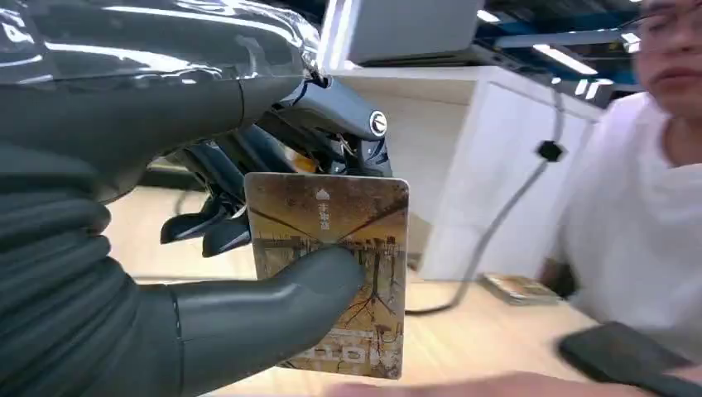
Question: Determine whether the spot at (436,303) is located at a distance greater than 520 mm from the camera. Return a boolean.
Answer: false

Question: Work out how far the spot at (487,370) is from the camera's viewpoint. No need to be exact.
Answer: around 280 mm

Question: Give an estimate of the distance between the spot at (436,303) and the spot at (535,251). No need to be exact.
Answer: around 235 mm

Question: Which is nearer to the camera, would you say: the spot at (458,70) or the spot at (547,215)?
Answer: the spot at (458,70)

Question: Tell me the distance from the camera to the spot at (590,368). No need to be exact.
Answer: around 301 mm

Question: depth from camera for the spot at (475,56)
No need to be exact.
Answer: around 392 mm

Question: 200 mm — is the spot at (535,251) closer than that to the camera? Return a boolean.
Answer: false

